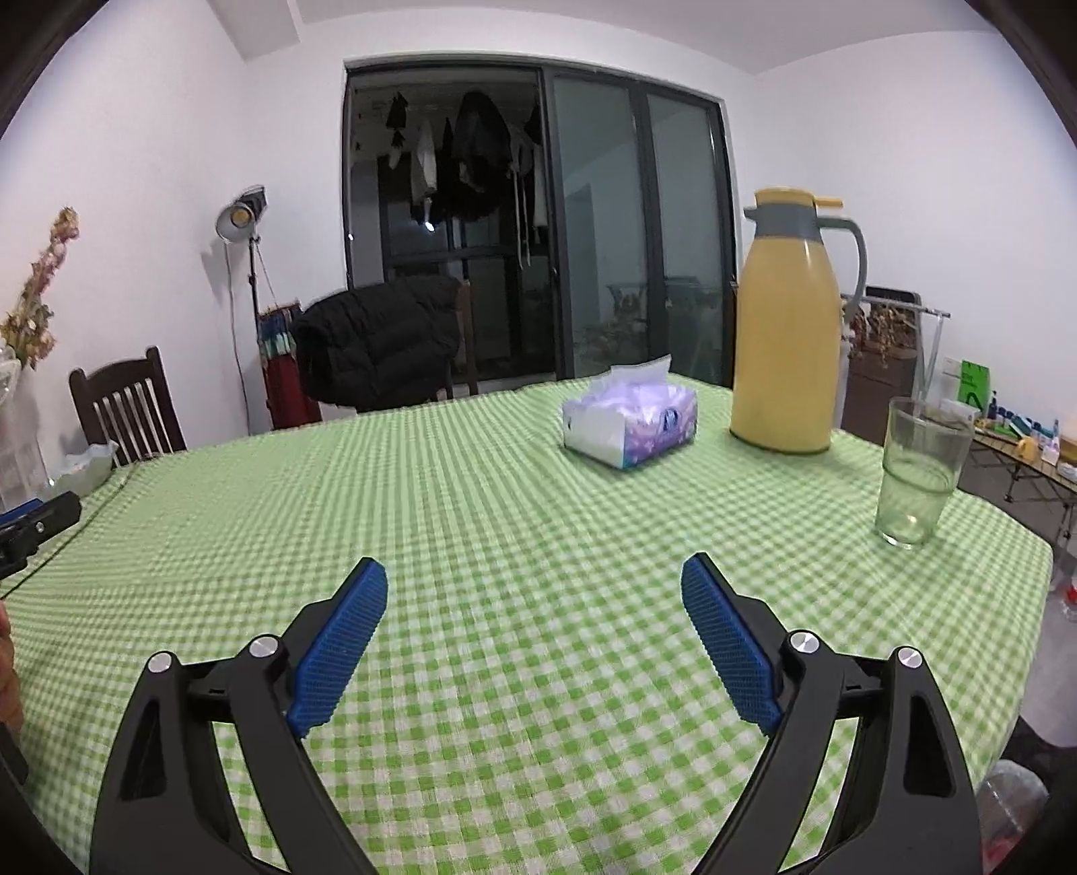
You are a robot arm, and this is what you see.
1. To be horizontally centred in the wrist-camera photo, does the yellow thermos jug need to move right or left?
Left
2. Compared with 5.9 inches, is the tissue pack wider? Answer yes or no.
No
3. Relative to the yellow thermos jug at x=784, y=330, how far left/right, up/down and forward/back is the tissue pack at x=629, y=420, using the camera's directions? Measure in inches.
7.2 inches left, 4.0 inches down, 0.4 inches forward
